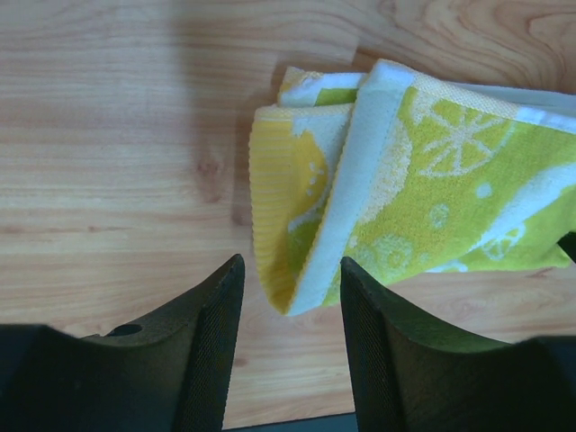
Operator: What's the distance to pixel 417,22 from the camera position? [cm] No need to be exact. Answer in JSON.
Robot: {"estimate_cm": 15}
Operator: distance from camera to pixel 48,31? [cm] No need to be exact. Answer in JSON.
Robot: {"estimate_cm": 13}
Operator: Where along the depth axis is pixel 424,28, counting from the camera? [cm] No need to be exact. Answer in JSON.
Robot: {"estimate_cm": 16}
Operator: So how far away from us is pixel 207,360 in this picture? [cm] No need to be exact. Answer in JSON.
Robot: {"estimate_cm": 8}
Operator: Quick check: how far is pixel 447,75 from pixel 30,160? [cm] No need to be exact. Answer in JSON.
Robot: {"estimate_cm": 20}
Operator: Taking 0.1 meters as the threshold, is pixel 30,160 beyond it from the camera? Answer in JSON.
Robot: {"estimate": true}
